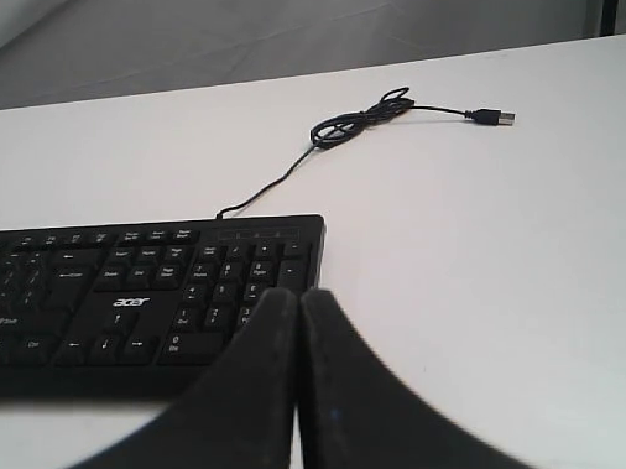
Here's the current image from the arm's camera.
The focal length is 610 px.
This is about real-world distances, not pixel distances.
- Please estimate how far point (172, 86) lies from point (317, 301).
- That's roughly 1.063 m.
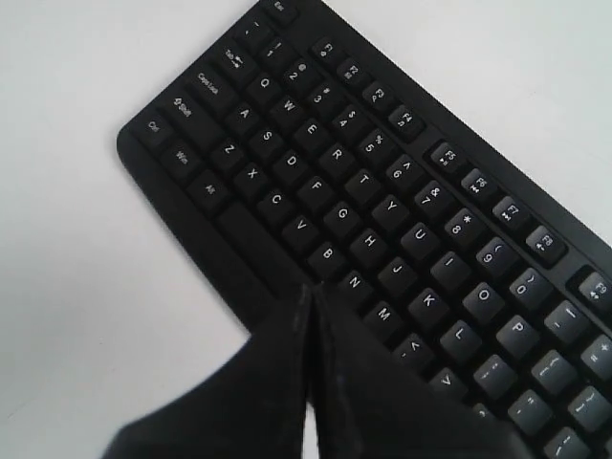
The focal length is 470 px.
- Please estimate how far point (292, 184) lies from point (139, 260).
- That's roughly 0.095 m.
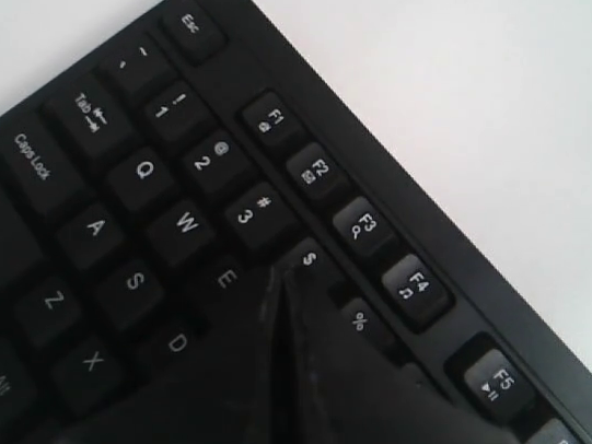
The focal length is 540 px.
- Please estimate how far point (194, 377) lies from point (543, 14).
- That's roughly 0.165 m.
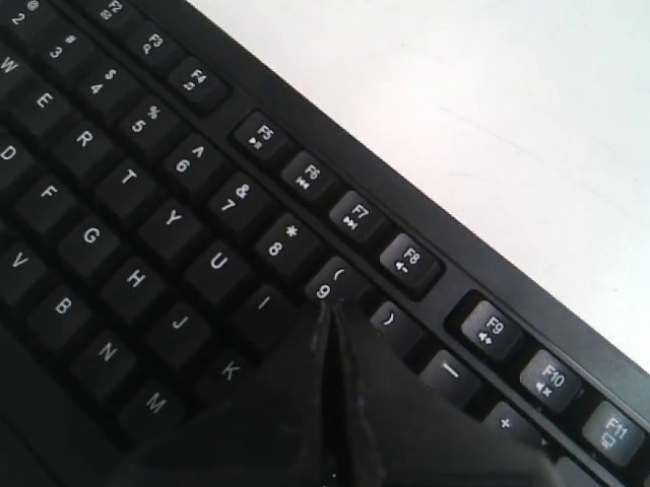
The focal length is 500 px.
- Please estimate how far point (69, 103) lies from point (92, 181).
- That's roughly 0.026 m.
